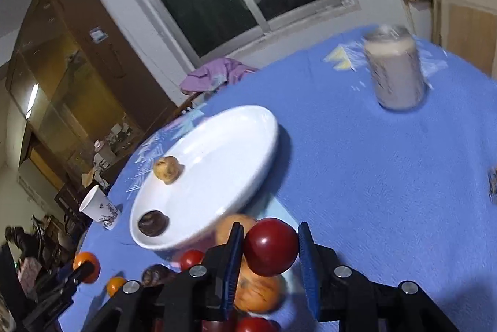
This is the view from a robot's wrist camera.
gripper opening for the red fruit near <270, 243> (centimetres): 2.7
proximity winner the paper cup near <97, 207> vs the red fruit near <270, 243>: red fruit
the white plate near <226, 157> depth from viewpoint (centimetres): 32.6
